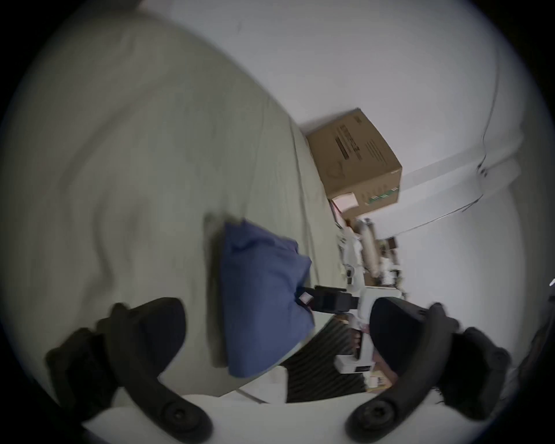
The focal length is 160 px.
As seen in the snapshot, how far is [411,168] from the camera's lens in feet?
5.538

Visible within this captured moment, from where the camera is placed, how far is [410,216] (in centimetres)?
254.7

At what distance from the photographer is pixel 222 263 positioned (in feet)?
0.617

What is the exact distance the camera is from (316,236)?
1.767ft

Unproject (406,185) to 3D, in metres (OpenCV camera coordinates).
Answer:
(1.917, -0.550, 1.916)

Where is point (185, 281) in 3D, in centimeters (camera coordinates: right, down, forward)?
(-9.6, 6.1, 14.7)

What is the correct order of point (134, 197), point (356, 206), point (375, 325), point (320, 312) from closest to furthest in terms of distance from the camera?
1. point (375, 325)
2. point (134, 197)
3. point (320, 312)
4. point (356, 206)

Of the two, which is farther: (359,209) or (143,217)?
(359,209)

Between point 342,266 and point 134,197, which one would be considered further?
point 342,266

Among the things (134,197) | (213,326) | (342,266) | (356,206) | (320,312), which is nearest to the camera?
(134,197)

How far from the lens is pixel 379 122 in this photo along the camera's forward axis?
1.059 metres

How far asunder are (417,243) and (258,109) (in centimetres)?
362.6

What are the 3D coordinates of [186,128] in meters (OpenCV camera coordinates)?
(-0.147, -0.152, 0.211)

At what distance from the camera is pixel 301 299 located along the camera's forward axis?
0.975ft

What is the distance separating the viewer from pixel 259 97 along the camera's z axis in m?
0.593

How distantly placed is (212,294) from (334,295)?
21.6cm

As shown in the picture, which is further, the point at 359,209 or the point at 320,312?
the point at 359,209

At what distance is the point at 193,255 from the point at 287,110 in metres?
1.147

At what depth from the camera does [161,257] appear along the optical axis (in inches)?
5.28

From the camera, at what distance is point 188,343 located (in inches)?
4.68

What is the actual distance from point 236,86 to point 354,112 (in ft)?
3.161

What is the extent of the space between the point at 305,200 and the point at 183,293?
0.474 metres

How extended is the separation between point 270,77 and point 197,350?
3.775 ft
